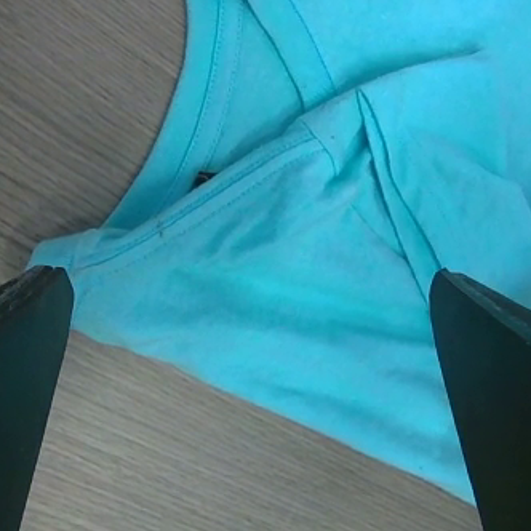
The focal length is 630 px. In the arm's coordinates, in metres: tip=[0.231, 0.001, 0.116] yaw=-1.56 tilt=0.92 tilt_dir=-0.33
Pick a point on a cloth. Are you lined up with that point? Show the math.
Cloth: pixel (442, 72)
Spot straight below the gripper: (160, 250)
Gap right in the picture: about 0.133 m
Gap up in the picture: about 0.075 m
Picture right, in the arm's axes = (cos(yaw), sin(yaw)) = (cos(-1.56), sin(-1.56)) = (0.011, -1.000)
Picture up, in the arm's axes = (-sin(yaw), cos(yaw)) = (1.000, 0.011)
Move = gap right * picture right + gap up * picture up = 0.133 * (0.011, -1.000) + 0.075 * (1.000, 0.011) = (0.076, -0.132) m
New position = tip + move = (0.231, 0.001) + (0.076, -0.132) = (0.307, -0.131) m
Length of the move = sqrt(0.076^2 + (-0.132)^2) = 0.152 m
Lined up (within 0.02 m)? 0.152 >= 0.02, so no
